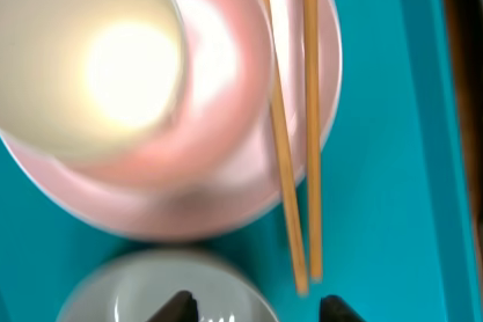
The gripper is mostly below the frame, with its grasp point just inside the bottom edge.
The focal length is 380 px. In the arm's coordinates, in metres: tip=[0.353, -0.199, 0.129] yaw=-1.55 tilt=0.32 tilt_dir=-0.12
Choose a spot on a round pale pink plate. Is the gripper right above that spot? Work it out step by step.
Round pale pink plate: at (207, 211)
Where the gripper would land: (248, 210)
Error right in the picture ~ -0.023 m
Error up in the picture ~ -0.002 m
Picture right, in the arm's axes = (cos(yaw), sin(yaw)) = (cos(-1.55), sin(-1.55)) = (0.021, -1.000)
Picture up, in the arm's axes = (-sin(yaw), cos(yaw)) = (1.000, 0.021)
Move = error right * picture right + error up * picture up = -0.023 * (0.021, -1.000) + (-0.002) * (1.000, 0.021) = (-0.002, 0.023) m
Goal = tip + move = (0.353, -0.199) + (-0.002, 0.023) = (0.351, -0.176) m
Length of the move = sqrt((-0.002)**2 + 0.023**2) = 0.023 m
Lined up (within 0.02 m)? 0.023 >= 0.02, so no
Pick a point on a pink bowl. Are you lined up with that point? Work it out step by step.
Pink bowl: at (224, 105)
Where the gripper would land: (248, 210)
Error right in the picture ~ -0.014 m
Error up in the picture ~ 0.057 m
Picture right, in the arm's axes = (cos(yaw), sin(yaw)) = (cos(-1.55), sin(-1.55)) = (0.021, -1.000)
Picture up, in the arm's axes = (-sin(yaw), cos(yaw)) = (1.000, 0.021)
Move = error right * picture right + error up * picture up = -0.014 * (0.021, -1.000) + 0.057 * (1.000, 0.021) = (0.057, 0.015) m
Goal = tip + move = (0.353, -0.199) + (0.057, 0.015) = (0.410, -0.184) m
Length of the move = sqrt(0.057**2 + 0.015**2) = 0.059 m
Lined up (within 0.02 m)? 0.059 >= 0.02, so no
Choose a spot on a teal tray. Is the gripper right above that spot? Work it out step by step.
Teal tray: at (20, 250)
Where the gripper would land: (248, 210)
Error right in the picture ~ -0.139 m
Error up in the picture ~ -0.030 m
Picture right, in the arm's axes = (cos(yaw), sin(yaw)) = (cos(-1.55), sin(-1.55)) = (0.021, -1.000)
Picture up, in the arm's axes = (-sin(yaw), cos(yaw)) = (1.000, 0.021)
Move = error right * picture right + error up * picture up = -0.139 * (0.021, -1.000) + (-0.030) * (1.000, 0.021) = (-0.033, 0.138) m
Goal = tip + move = (0.353, -0.199) + (-0.033, 0.138) = (0.320, -0.061) m
Length of the move = sqrt((-0.033)**2 + 0.138**2) = 0.142 m
Lined up (within 0.02 m)? 0.142 >= 0.02, so no
